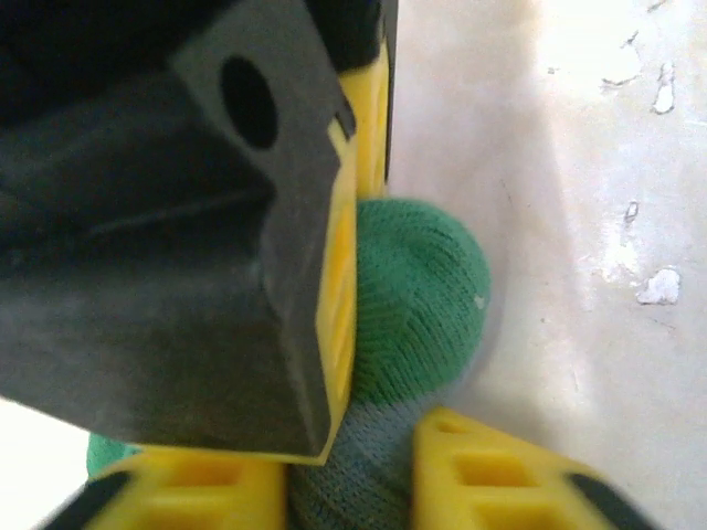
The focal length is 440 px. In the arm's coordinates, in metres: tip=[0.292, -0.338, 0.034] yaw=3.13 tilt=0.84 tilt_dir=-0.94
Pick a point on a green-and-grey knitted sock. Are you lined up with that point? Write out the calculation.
Green-and-grey knitted sock: at (423, 273)
Going straight down, the gripper lands at: (396, 414)
Gap right in the image ≈ 0.024 m
Gap up in the image ≈ 0.029 m
Image right, in the arm's axes = (cos(yaw), sin(yaw)) = (cos(3.13), sin(3.13)) = (-1.000, 0.012)
Image up, in the arm's axes = (-sin(yaw), cos(yaw)) = (-0.012, -1.000)
Move = gap right × image right + gap up × image up = 0.024 × (-1.000, 0.012) + 0.029 × (-0.012, -1.000) = (-0.024, -0.029) m
Target = tip + move = (0.292, -0.338) + (-0.024, -0.029) = (0.268, -0.367) m
Distance to move = √((-0.024)² + (-0.029)²) = 0.038 m
Lined up (within 0.02 m)? 0.038 ≥ 0.02, so no
